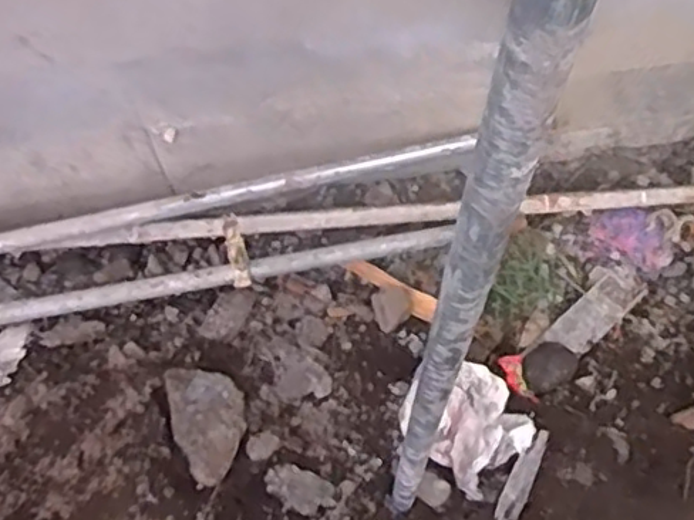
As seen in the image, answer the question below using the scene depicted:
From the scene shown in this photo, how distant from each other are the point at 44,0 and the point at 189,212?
63.8 centimetres

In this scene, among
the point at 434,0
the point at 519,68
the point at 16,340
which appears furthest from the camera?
the point at 16,340

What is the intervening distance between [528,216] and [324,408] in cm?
72.4

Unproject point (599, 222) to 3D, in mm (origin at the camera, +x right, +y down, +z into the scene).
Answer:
(699, -104, 2212)

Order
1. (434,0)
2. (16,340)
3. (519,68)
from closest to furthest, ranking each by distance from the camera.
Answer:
(519,68)
(434,0)
(16,340)

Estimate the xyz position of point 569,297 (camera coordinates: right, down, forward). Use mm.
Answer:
(585, 99, 2102)

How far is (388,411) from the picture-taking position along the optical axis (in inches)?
70.40

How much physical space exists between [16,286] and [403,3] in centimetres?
114.6

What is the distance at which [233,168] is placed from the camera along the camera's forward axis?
199.8 cm

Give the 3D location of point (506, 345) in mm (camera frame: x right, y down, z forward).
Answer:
(401, 216, 2006)

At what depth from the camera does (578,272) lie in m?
2.15

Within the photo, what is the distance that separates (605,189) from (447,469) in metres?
0.94

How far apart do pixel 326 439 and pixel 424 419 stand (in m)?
0.63

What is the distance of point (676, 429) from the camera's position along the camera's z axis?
1813 mm

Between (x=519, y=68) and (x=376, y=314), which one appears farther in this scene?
(x=376, y=314)

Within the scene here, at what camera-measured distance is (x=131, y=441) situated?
1609 millimetres

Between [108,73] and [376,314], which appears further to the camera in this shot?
[376,314]

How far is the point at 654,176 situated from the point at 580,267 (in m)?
0.34

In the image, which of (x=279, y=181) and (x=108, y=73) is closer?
(x=108, y=73)

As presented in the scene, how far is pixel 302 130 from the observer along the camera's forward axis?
1895 mm

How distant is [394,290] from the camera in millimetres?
2031

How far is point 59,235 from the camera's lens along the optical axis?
1.78 metres

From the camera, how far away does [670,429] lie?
1.81m
